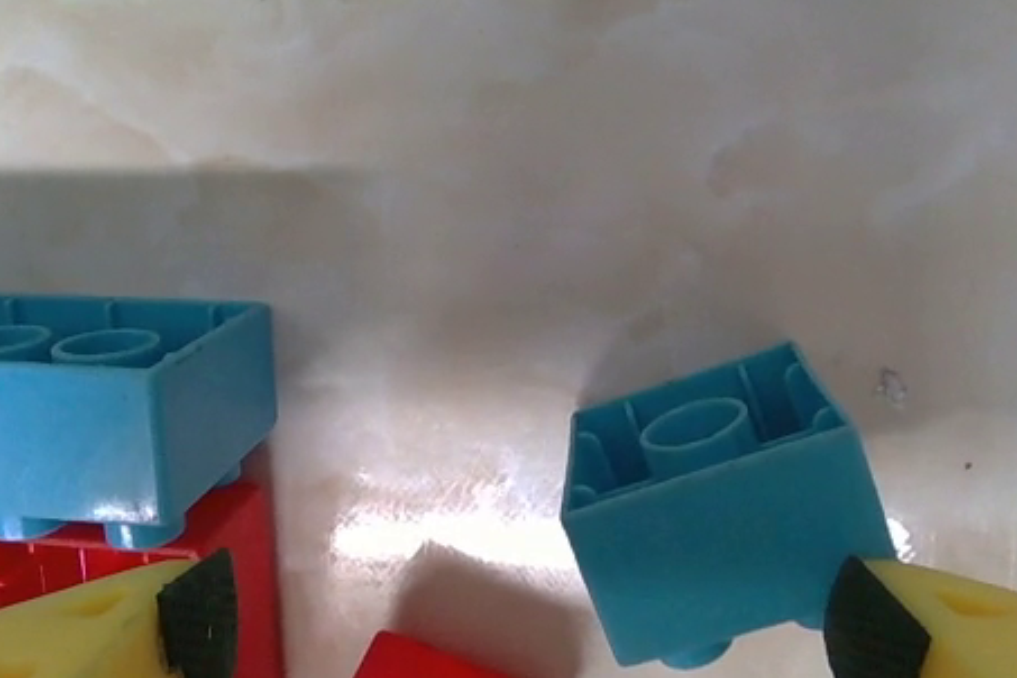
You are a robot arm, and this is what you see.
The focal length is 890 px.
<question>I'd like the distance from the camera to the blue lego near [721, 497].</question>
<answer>Looks like 0.101 metres.</answer>
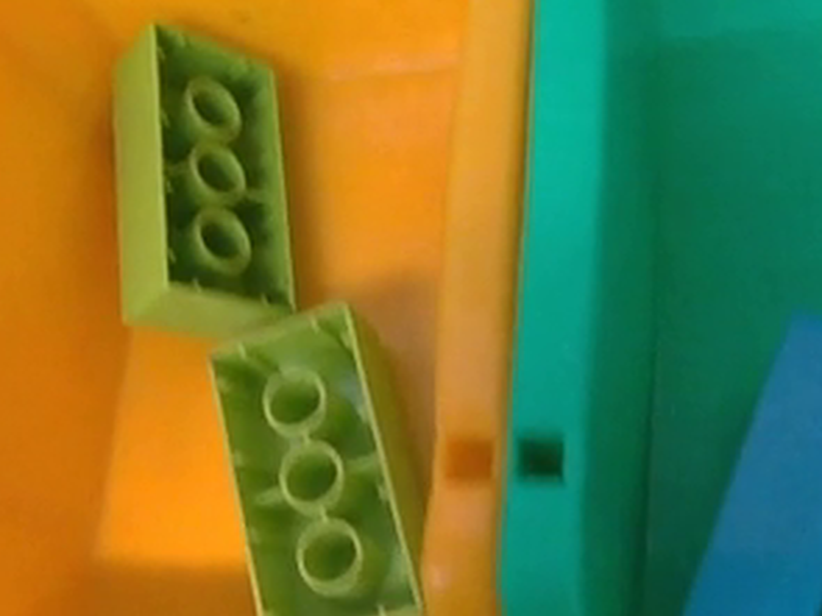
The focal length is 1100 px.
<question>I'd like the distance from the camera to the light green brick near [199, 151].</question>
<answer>Looks like 0.232 metres.</answer>
